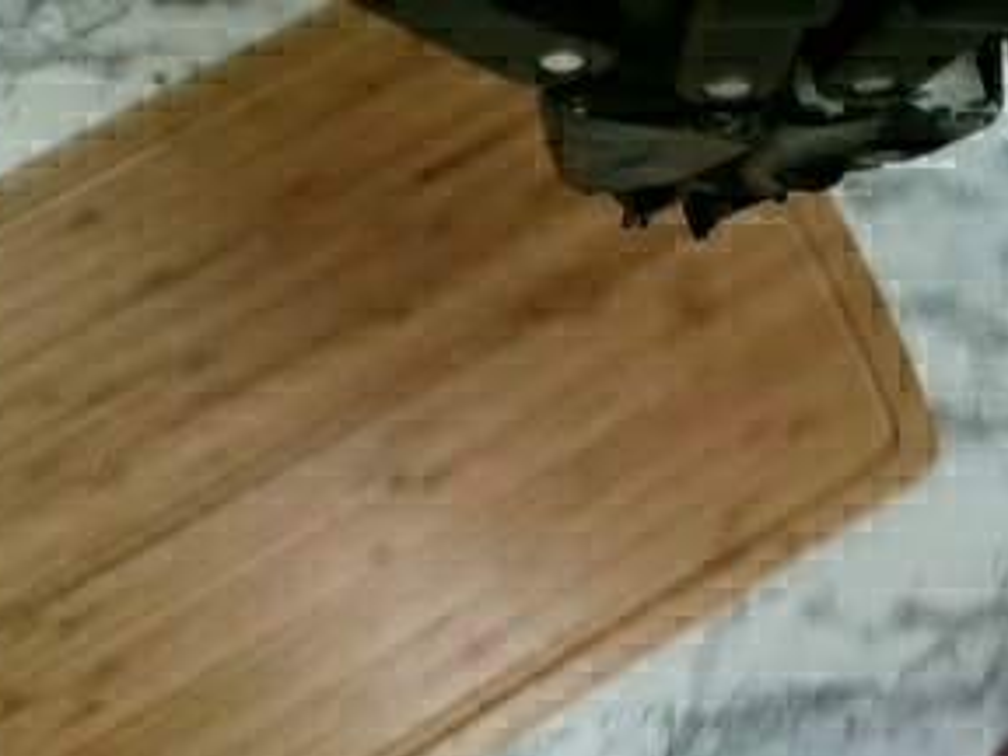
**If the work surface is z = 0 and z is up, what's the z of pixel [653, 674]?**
0.0 cm

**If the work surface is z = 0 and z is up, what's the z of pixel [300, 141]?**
1.5 cm

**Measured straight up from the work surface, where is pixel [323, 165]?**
1.5 cm

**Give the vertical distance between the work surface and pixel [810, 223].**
1.7 cm

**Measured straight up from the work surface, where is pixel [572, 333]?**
1.5 cm

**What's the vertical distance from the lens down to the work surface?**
44.6 cm

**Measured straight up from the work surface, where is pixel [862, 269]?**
1.6 cm

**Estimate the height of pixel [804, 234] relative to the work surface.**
1.6 cm

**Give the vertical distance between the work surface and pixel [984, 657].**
0.0 cm

